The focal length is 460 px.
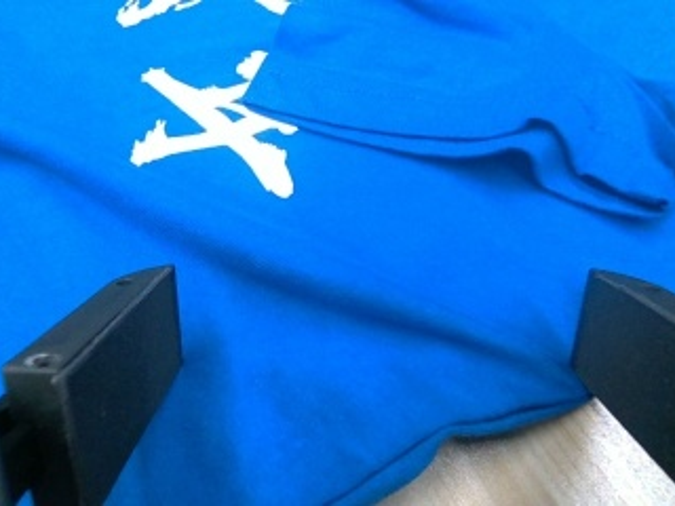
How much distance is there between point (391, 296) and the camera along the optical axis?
9.5 centimetres

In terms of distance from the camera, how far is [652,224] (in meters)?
0.104

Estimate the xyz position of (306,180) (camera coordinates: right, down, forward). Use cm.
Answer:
(-0.8, -1.8, 11.3)

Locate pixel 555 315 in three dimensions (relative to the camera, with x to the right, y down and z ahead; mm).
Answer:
(44, 13, 93)

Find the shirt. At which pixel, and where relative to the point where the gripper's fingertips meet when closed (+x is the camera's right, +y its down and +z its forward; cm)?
(357, 264), offset (-0.3, -0.4, -1.2)

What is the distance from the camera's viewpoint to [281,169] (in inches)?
4.53

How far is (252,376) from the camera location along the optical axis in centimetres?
9.2

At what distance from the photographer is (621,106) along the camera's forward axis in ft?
0.397

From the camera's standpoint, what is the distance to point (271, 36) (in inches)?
5.75

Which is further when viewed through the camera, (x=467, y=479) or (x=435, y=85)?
(x=435, y=85)

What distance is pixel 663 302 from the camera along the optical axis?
70 millimetres

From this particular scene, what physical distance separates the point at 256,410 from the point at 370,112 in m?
0.080

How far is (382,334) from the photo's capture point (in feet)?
0.311

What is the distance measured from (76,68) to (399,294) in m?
0.123

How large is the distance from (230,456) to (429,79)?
107 mm

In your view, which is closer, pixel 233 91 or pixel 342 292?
pixel 342 292

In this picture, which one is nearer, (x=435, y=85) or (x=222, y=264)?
(x=222, y=264)

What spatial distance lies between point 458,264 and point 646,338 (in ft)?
0.128
